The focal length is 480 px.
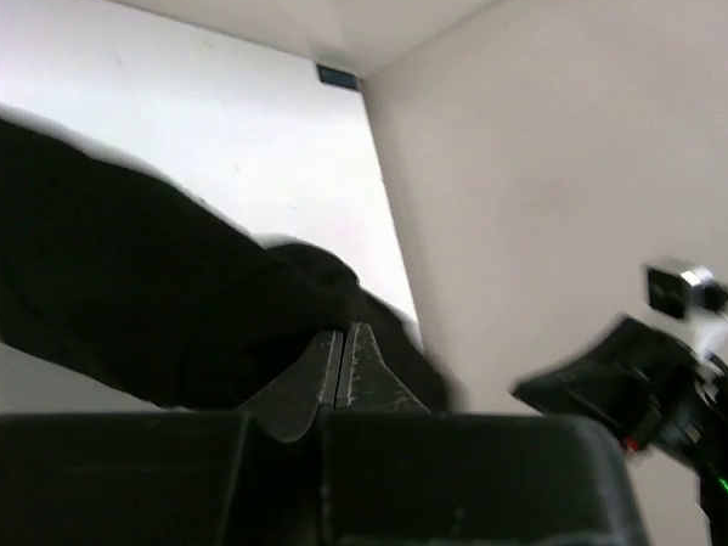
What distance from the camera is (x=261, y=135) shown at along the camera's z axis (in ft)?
2.086

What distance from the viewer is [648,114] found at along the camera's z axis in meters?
0.646

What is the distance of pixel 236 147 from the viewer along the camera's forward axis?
0.599 metres

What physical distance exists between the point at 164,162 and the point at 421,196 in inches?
18.71

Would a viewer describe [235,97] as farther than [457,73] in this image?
No

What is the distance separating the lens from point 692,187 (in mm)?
631

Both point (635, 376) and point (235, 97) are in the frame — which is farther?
point (235, 97)

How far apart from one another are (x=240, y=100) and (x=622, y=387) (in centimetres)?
53.8

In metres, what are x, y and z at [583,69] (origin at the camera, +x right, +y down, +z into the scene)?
(0.316, -0.291, 0.682)

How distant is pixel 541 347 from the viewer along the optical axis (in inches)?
31.01

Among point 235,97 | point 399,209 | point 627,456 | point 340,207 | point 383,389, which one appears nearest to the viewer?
point 383,389

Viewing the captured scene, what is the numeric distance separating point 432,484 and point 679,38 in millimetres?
776

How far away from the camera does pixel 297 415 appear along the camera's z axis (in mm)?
77

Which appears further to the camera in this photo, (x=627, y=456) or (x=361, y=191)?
(x=361, y=191)

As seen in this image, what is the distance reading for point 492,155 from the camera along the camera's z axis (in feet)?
2.556

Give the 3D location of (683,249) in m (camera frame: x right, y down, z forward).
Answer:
(0.440, -0.032, 0.649)

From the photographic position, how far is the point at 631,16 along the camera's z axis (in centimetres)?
63.8

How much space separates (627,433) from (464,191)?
1.761 ft

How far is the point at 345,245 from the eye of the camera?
0.740 meters

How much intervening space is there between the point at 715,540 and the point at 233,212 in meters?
0.566

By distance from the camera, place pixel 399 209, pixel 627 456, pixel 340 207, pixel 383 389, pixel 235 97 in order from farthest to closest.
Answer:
1. pixel 399 209
2. pixel 340 207
3. pixel 235 97
4. pixel 627 456
5. pixel 383 389

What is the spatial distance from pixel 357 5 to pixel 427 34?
18.6cm

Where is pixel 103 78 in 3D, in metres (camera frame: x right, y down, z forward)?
(-0.262, -0.196, 0.479)
